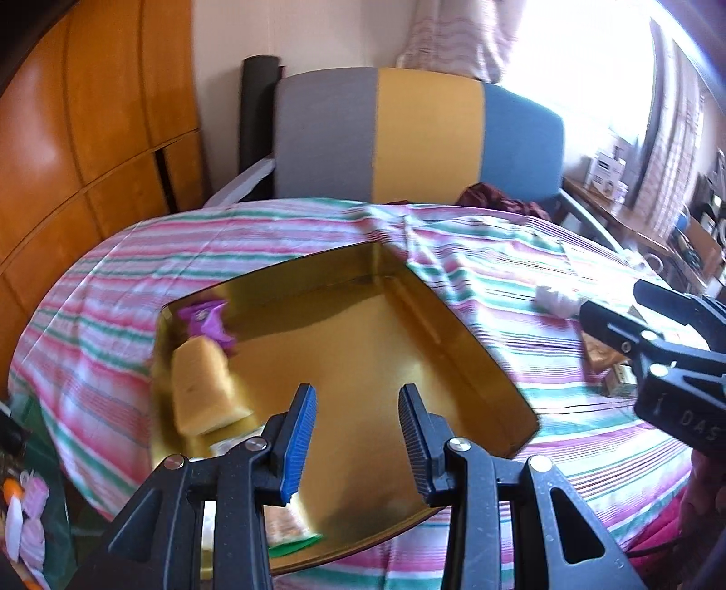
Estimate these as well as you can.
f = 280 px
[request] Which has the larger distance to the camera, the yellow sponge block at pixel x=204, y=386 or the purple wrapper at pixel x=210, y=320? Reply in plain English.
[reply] Looks like the purple wrapper.
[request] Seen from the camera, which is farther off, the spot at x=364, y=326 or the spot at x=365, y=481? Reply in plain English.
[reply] That's the spot at x=364, y=326.
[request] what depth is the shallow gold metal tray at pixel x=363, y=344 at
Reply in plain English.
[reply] 11.3 in, roughly.
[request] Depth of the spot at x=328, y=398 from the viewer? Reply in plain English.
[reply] I'd estimate 9.6 in.
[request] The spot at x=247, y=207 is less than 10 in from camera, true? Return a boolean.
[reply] False
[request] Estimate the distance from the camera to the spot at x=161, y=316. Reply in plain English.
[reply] 9.8 in or so.
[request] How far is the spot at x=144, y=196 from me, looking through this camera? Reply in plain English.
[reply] 30.5 in.
